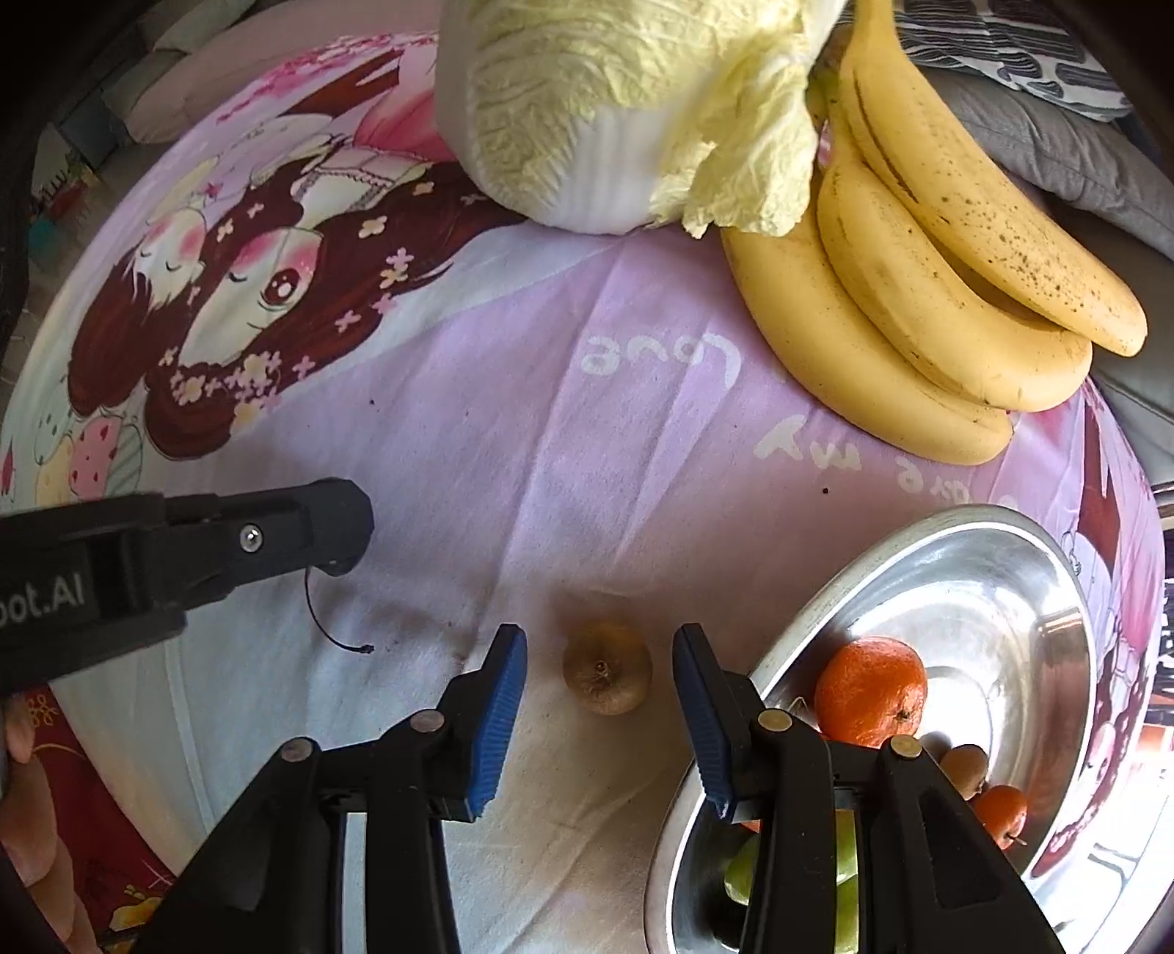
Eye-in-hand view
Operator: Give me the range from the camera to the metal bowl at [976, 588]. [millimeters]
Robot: About 135 millimeters
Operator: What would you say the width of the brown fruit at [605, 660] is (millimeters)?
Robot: About 25 millimeters
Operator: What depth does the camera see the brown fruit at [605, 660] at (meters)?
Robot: About 0.120 meters
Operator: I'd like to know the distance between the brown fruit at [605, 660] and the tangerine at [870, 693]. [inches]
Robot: About 3.2 inches
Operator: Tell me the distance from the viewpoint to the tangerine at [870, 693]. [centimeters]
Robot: About 10.7 centimeters
